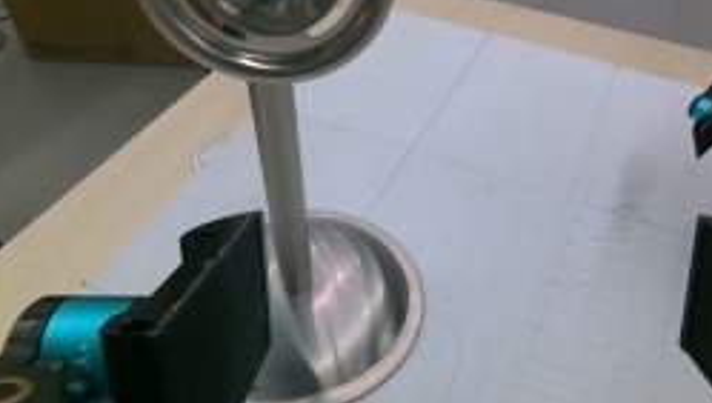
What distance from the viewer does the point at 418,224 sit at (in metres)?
0.420

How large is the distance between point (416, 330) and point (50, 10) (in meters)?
1.623

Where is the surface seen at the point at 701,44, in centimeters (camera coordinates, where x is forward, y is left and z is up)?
(177.2, -103.6, 47.2)

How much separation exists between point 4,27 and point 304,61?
6.603 ft

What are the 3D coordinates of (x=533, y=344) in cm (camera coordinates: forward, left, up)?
(34.9, -10.3, -8.3)

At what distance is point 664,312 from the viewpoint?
1.183 feet

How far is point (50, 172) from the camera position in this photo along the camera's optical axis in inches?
56.47

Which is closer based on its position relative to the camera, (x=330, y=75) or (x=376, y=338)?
(x=376, y=338)

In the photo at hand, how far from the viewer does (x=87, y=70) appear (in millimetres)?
1731

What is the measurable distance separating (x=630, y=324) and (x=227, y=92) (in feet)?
1.265

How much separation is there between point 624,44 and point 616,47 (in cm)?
1.2

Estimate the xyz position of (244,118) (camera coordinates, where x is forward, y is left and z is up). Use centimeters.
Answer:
(53.4, 9.1, 6.9)

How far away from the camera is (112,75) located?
170.8 cm

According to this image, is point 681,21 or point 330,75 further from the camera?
point 681,21

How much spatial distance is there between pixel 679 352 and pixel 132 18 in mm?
1593

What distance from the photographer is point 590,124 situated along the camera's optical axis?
1.624ft

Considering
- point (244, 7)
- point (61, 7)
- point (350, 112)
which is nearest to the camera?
point (244, 7)

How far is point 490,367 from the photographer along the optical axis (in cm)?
33.9

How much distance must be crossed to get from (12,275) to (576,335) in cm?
35.6

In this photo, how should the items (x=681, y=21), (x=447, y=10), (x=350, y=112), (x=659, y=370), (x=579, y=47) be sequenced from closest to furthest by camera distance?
(x=659, y=370)
(x=350, y=112)
(x=579, y=47)
(x=447, y=10)
(x=681, y=21)

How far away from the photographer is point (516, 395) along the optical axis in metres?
0.326

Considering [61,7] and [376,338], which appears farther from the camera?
[61,7]

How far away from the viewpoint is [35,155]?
1.477 meters
